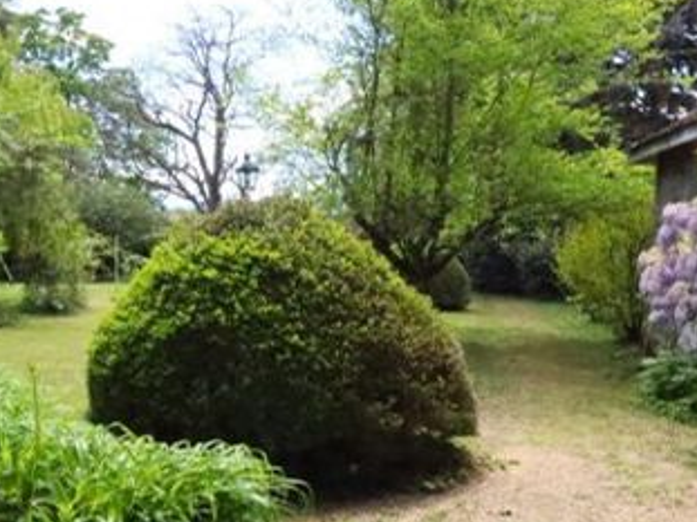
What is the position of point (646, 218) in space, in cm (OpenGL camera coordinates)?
(395, 54, -1341)

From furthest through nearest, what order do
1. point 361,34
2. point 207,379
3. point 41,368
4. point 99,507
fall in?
point 361,34, point 41,368, point 207,379, point 99,507

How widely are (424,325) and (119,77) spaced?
2679 centimetres

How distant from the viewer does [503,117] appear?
12465 mm

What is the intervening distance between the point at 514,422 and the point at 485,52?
540 centimetres

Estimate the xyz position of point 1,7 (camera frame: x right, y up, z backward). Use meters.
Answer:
(-6.66, 4.84, -18.16)

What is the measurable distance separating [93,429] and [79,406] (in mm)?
2610

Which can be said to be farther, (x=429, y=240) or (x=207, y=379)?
(x=429, y=240)

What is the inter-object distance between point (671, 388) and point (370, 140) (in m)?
5.49

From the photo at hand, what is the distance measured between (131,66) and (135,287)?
26686 mm

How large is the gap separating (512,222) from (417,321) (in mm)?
7464

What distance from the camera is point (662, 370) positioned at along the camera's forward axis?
923cm

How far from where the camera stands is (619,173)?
12.9 m

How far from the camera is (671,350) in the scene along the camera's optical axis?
1018cm

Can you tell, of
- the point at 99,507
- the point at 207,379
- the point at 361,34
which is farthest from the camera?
the point at 361,34

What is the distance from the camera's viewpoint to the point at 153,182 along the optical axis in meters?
31.4

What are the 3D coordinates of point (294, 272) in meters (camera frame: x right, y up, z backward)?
(-0.34, -0.07, -5.96)

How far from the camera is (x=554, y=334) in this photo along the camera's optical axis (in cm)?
1466

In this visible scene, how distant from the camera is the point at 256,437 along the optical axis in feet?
18.4

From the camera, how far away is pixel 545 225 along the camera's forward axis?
13.7 meters

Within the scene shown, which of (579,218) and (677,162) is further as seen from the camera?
(579,218)

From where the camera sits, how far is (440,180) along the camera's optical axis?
1276 cm

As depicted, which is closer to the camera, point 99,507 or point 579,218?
point 99,507
